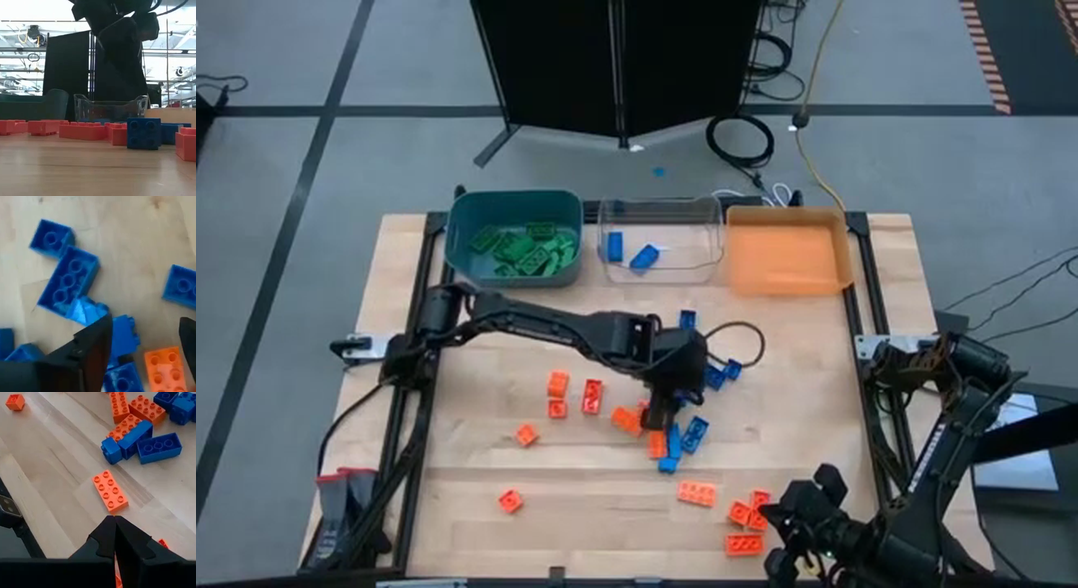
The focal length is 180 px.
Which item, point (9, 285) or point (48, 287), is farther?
point (9, 285)

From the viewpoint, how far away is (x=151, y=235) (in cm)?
19.0

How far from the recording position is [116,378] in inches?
6.05

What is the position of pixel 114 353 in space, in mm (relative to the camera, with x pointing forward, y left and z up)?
(157, -14, -52)

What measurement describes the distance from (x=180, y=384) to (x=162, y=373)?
0.059ft

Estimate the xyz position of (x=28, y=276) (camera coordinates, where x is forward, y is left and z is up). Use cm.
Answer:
(20.6, 7.1, 1.8)

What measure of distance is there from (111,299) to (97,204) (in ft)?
0.355

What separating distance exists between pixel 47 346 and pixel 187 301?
142 mm

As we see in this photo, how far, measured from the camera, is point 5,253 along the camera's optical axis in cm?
21.4

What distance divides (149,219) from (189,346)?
0.154 m

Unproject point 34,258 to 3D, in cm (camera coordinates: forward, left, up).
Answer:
(20.8, 6.5, 3.8)

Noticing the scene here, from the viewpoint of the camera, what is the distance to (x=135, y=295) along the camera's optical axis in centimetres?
18.4

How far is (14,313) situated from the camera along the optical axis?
0.202 m

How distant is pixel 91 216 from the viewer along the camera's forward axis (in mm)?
205

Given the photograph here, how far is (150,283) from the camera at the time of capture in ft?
0.600

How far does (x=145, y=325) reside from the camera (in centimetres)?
17.7

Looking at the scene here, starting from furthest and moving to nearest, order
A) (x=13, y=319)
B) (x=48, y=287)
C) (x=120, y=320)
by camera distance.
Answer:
(x=13, y=319)
(x=48, y=287)
(x=120, y=320)

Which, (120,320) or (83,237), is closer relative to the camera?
(120,320)

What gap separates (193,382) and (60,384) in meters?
0.161

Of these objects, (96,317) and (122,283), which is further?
(122,283)

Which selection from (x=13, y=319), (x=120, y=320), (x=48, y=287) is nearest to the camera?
(x=120, y=320)

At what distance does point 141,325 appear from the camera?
178 mm

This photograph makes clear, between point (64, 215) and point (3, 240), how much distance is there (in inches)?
2.81
